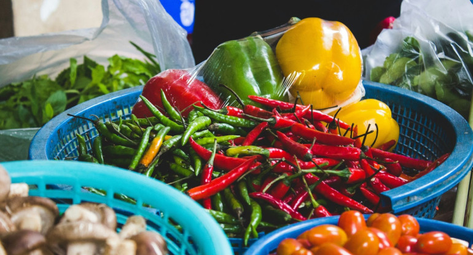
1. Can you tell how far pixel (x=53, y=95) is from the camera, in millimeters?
843 mm
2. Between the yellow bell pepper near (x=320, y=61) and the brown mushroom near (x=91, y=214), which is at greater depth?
the yellow bell pepper
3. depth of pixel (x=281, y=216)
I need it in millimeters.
520 mm
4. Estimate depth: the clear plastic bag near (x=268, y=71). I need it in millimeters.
681 mm
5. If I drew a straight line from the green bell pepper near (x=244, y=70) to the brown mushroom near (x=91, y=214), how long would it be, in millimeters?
303 mm
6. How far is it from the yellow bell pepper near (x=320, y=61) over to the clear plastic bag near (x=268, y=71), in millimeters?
58 mm
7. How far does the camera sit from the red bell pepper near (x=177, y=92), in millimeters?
669 mm
